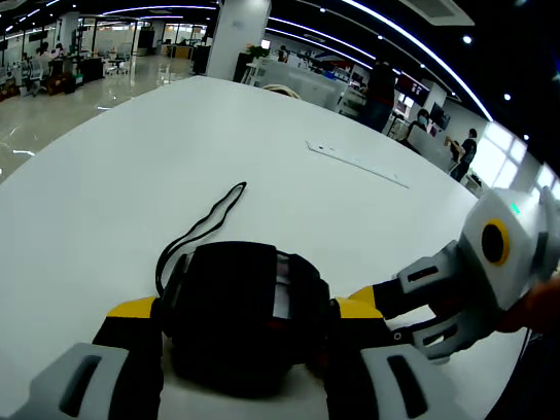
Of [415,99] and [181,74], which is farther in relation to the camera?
[181,74]

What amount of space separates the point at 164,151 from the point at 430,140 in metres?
2.023

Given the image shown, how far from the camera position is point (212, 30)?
369.2 centimetres

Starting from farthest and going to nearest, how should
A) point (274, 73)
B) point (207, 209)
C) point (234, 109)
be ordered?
point (274, 73), point (234, 109), point (207, 209)

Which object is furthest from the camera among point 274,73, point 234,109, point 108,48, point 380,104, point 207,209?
point 108,48

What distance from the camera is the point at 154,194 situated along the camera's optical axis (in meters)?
0.202

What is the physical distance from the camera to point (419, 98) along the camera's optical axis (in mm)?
2824

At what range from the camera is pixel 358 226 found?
28.0cm

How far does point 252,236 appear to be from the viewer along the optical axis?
0.208 meters

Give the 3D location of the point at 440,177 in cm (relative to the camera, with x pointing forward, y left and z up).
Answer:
(84.1, -79.1, 14.6)

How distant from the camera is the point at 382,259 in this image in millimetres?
246

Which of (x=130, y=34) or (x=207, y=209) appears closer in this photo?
(x=207, y=209)

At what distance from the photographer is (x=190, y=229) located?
0.182 metres

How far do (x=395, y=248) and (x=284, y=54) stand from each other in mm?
5832

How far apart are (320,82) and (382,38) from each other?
16.158ft

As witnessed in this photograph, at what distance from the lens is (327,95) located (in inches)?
41.71

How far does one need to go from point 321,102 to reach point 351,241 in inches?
40.91

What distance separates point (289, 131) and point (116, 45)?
5828 millimetres

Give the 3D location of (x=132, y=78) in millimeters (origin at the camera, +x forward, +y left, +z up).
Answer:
(2970, 2854, 2621)

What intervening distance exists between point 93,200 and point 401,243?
0.401m

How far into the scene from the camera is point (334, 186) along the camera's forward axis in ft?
1.122

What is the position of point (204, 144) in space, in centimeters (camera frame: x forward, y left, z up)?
(31.2, 11.6, 10.2)
